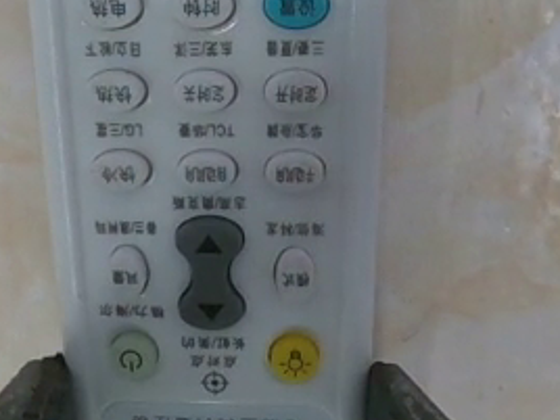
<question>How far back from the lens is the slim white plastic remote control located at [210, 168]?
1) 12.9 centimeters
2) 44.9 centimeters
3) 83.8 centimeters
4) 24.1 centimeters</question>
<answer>1)</answer>
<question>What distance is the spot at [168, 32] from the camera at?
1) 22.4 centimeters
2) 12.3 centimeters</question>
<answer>2)</answer>
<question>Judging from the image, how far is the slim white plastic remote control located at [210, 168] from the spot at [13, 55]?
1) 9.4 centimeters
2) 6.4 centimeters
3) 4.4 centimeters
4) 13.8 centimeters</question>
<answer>3)</answer>
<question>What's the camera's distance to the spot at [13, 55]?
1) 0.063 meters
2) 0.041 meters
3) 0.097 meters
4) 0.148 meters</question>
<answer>4)</answer>
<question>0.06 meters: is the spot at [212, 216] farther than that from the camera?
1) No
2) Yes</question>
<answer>2)</answer>
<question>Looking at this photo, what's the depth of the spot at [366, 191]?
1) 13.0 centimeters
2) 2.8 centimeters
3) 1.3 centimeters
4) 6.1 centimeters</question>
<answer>1)</answer>
